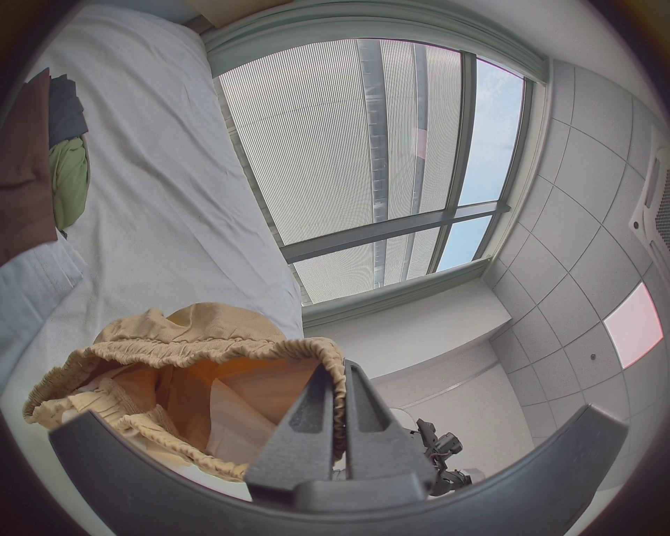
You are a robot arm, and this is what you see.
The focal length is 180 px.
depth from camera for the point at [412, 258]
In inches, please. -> 75.0
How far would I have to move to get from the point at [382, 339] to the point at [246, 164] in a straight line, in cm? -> 214.9
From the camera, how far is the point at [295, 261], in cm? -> 151.8
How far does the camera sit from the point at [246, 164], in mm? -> 993
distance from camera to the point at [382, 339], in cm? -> 202.5
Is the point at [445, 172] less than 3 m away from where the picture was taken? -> yes
